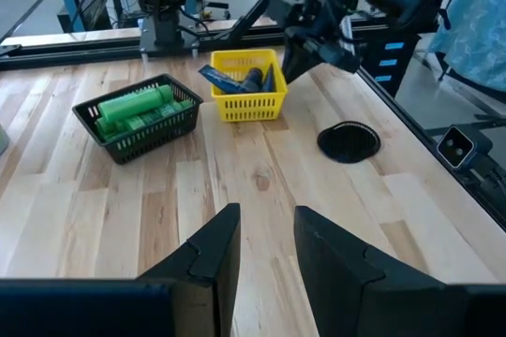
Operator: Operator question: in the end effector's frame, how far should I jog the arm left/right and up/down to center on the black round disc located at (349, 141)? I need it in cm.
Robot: The gripper should go 14.5 cm right and 5.5 cm down.
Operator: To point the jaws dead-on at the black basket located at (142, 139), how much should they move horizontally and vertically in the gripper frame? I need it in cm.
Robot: The in-plane displacement from the gripper axis to the black basket located at (142, 139) amounts to 14.6 cm left and 4.5 cm down.
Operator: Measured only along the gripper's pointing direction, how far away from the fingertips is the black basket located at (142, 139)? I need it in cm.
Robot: Estimated 30.6 cm.
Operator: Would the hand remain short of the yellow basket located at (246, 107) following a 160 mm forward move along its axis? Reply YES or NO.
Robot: YES
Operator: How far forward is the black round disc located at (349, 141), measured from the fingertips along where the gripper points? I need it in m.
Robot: Still 0.335 m.
